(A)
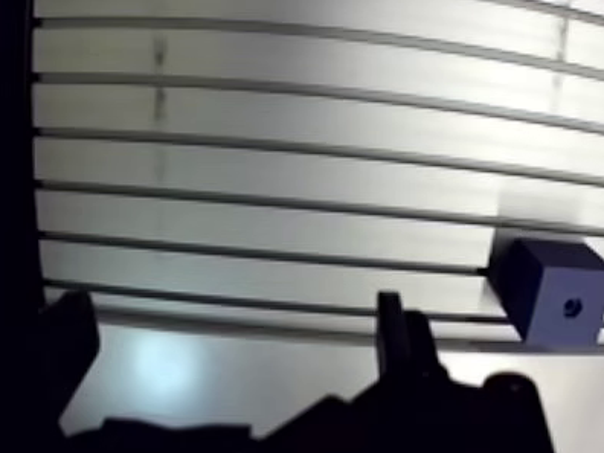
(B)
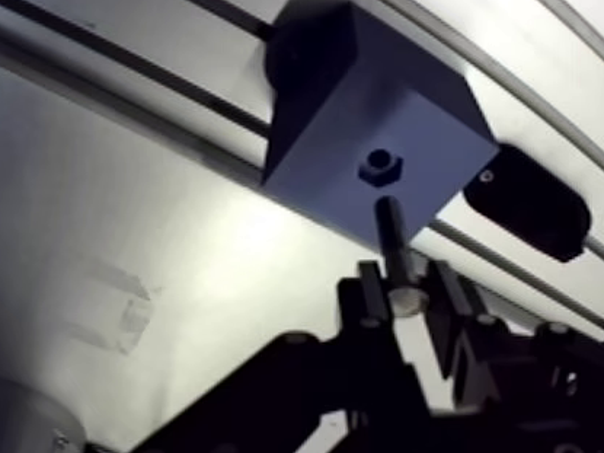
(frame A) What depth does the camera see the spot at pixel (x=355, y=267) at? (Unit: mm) I'd estimate 531 millimetres.
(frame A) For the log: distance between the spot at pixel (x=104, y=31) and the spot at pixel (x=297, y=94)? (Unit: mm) It comes to 177 millimetres.
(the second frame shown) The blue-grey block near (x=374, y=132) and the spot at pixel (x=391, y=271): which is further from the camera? The blue-grey block near (x=374, y=132), I'd say.
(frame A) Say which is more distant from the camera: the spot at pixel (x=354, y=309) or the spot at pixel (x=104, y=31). The spot at pixel (x=354, y=309) is deeper.
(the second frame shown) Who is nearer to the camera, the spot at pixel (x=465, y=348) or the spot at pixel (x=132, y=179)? That would be the spot at pixel (x=465, y=348).
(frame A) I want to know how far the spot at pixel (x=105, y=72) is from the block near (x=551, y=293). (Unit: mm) approx 428 millimetres
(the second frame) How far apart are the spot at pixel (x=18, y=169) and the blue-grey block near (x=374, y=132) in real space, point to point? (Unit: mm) They're about 220 millimetres apart.
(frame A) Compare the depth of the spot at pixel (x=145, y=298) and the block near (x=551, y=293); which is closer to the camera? The block near (x=551, y=293).
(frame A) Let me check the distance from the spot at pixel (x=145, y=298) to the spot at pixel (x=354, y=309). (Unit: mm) It's about 200 millimetres.
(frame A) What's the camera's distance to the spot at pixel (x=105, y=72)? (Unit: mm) It's roughly 481 millimetres from the lens.
